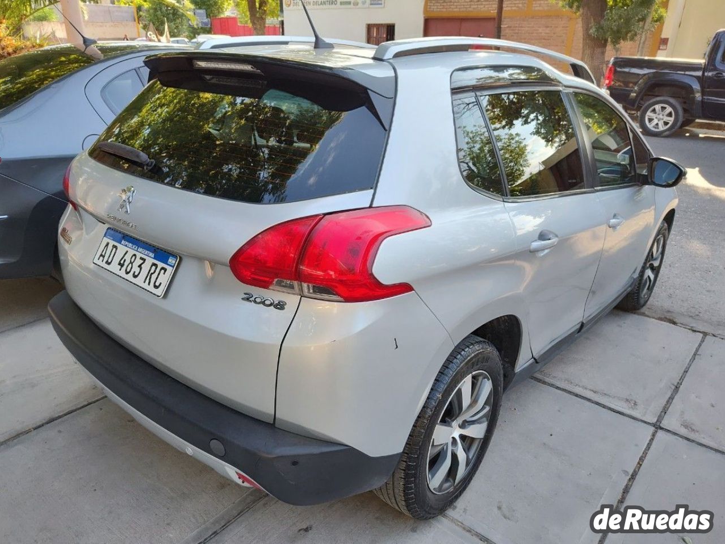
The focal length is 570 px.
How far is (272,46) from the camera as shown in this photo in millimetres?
2396

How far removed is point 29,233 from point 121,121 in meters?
1.35

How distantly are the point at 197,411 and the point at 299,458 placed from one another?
0.38m

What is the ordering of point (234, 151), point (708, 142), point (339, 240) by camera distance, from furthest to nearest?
point (708, 142)
point (234, 151)
point (339, 240)

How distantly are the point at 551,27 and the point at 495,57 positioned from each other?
21514mm

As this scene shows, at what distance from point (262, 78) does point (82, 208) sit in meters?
0.93

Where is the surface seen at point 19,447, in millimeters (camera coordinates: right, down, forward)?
(-1579, 809, 2611)

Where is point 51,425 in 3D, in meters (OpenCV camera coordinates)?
(-1.52, 0.75, 2.77)

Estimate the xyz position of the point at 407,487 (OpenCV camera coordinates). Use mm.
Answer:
(164, 777, 2045)

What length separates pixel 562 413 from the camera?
304 cm

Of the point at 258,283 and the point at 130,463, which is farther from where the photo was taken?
the point at 130,463

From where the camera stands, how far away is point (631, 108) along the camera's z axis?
463 inches

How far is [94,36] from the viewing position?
3505 centimetres

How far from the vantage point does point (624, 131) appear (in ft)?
11.1

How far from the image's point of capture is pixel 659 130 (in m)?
11.6

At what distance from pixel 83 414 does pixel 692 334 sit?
3.84 m

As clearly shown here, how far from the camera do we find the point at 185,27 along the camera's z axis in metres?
45.1

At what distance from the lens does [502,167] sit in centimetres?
227

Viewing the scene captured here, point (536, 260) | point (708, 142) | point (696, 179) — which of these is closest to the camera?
point (536, 260)

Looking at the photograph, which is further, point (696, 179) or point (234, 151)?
point (696, 179)

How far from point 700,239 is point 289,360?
552 cm

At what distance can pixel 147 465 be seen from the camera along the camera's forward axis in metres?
2.52

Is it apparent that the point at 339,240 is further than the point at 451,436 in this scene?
No
